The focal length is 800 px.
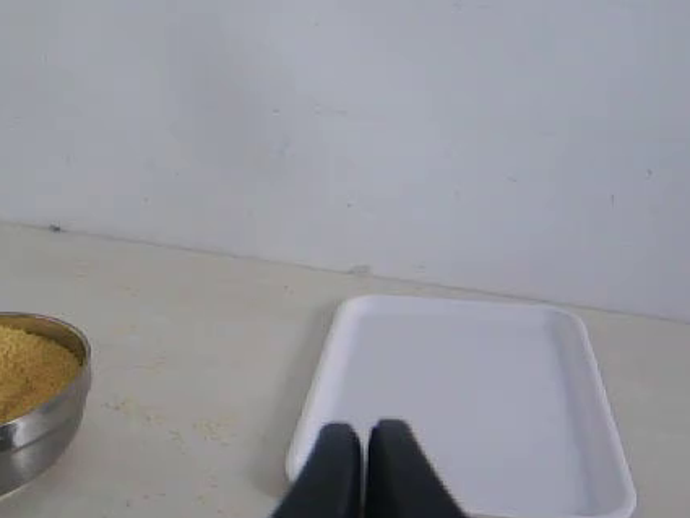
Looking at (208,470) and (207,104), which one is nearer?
(208,470)

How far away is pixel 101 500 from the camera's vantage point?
0.452 m

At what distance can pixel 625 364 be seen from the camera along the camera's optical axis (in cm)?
59.1

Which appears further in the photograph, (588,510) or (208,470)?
(208,470)

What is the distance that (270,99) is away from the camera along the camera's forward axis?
69.5 centimetres

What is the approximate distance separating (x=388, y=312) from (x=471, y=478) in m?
0.215

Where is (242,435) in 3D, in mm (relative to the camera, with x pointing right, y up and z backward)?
(-64, -111, -506)

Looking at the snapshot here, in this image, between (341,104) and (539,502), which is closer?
(539,502)

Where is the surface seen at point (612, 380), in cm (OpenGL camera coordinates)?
(19.2, -8.7, -56.9)

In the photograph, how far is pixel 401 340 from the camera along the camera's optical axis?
2.040ft

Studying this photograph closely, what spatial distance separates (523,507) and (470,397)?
0.112 m

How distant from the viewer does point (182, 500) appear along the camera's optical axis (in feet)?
1.482

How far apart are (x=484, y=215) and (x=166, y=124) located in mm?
300

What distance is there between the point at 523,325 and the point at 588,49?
0.220 metres

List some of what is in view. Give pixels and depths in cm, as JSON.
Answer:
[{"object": "tray", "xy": [461, 397], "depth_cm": 54.8}]

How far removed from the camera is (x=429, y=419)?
0.523m

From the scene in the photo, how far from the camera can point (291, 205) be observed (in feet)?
2.404

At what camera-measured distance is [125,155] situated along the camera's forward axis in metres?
0.764
